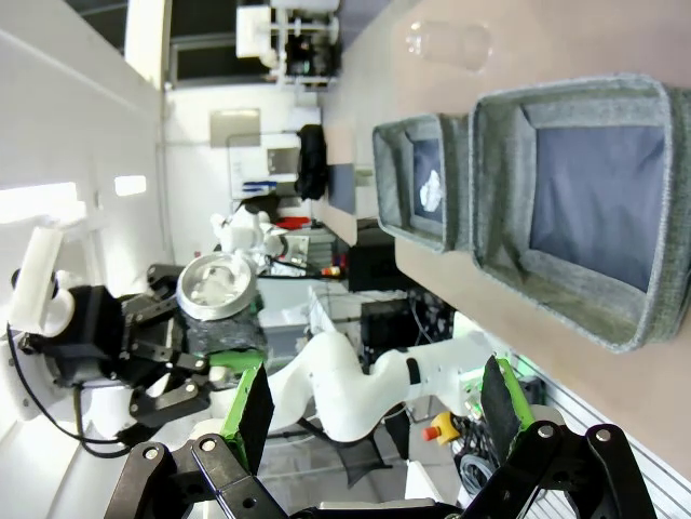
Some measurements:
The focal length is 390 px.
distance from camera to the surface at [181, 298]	22 cm.
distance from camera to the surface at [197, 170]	557 cm.
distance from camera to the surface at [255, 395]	13 cm.
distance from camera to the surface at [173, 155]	542 cm.
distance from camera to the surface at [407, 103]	82 cm.
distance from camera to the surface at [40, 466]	149 cm.
